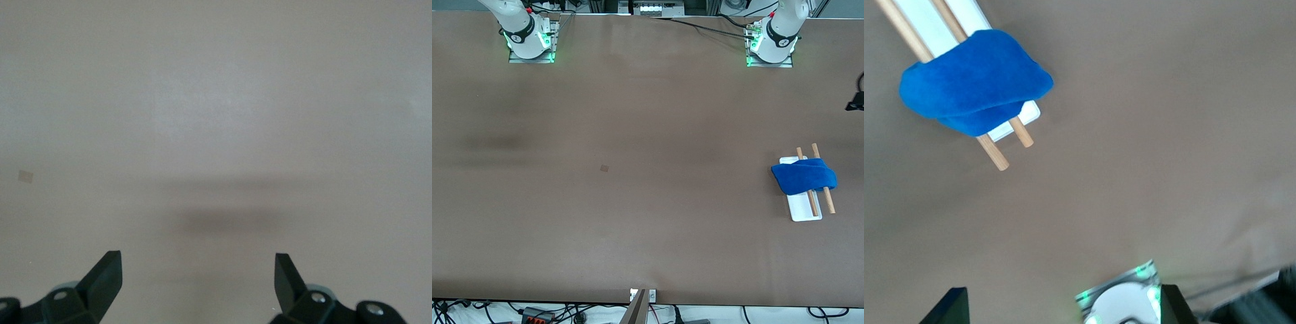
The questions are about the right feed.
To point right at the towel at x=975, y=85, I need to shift 4.6 in left and 5.5 in up.
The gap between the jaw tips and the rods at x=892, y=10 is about 12.8 in.
